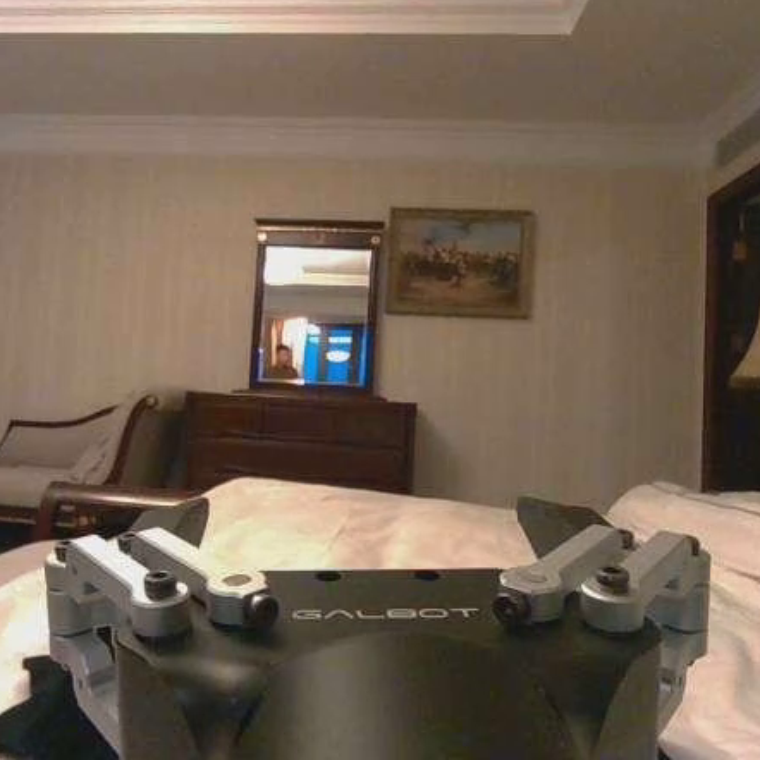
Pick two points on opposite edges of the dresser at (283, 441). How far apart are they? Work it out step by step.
True size ≈ 106.4 cm
Edge pixels: (187, 439), (414, 444)
Apparent size = √((414 − 187)² + (444 − 439)²) = 227 px
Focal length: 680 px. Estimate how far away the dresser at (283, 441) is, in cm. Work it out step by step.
Depth = focal length × true size ÷ apparent size = 680 × 106.4 ÷ 227 = 318.7 cm
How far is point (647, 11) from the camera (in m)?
2.58
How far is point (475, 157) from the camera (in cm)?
363.6
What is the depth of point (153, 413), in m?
3.08
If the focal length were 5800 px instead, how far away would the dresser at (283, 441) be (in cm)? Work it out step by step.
Depth = focal length × true size ÷ apparent size = 5800 × 106.4 ÷ 227 = 2718.6 cm
